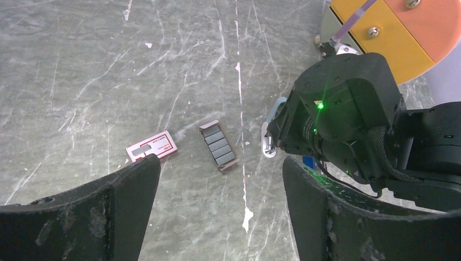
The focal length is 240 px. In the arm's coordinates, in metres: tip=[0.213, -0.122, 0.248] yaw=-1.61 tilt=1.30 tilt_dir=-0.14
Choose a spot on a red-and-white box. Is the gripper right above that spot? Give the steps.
Red-and-white box: pixel (159, 145)
Going straight down, the gripper lands at: (173, 199)
Error right in the image ≈ -0.031 m
Error up in the image ≈ 0.079 m
Image right, in the arm's axes = (cos(yaw), sin(yaw)) = (cos(-1.61), sin(-1.61)) = (-0.039, -0.999)
Image up, in the arm's axes = (-sin(yaw), cos(yaw)) = (0.999, -0.039)
Move = error right * image right + error up * image up = -0.031 * (-0.039, -0.999) + 0.079 * (0.999, -0.039) = (0.080, 0.028) m
Target = tip + move = (0.213, -0.122) + (0.080, 0.028) = (0.293, -0.094) m
Distance to move = sqrt(0.080^2 + 0.028^2) = 0.085 m
Lined up (within 0.02 m)? 0.085 >= 0.02, so no
